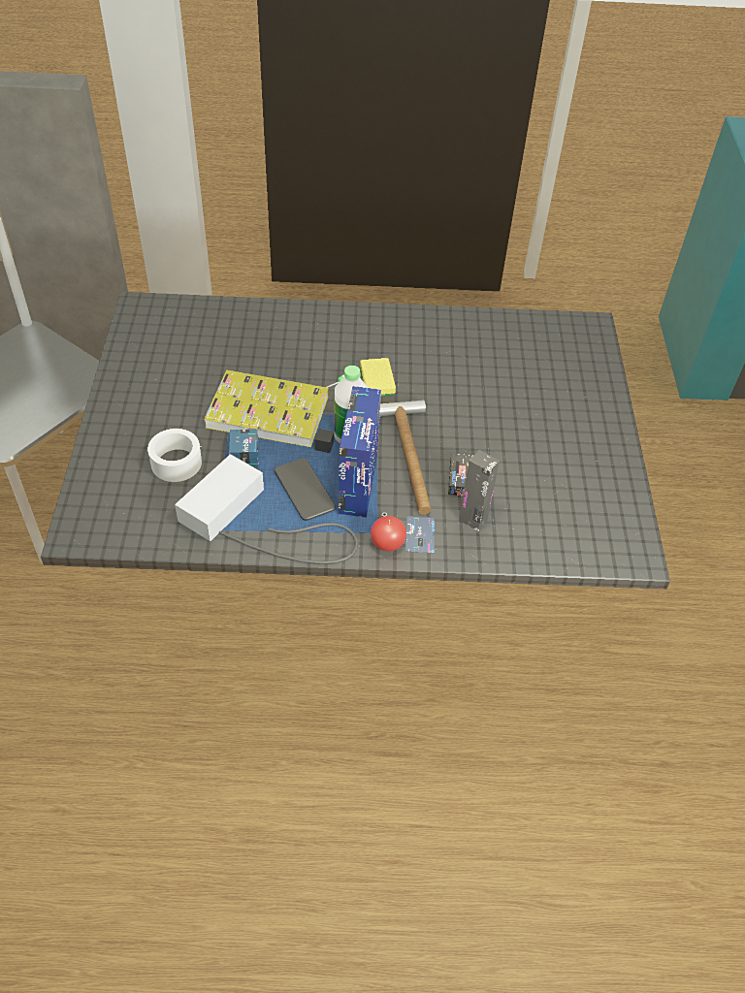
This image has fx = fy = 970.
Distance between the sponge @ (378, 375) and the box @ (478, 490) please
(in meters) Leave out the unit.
0.45

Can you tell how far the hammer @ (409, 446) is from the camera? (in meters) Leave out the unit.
1.99

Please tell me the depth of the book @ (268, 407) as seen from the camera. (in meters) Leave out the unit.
2.04

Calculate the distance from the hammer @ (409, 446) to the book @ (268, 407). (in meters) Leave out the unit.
0.31

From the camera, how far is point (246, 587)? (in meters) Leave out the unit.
2.85

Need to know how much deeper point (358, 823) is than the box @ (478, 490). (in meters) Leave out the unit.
0.61

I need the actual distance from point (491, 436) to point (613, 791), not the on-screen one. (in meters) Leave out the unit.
1.06

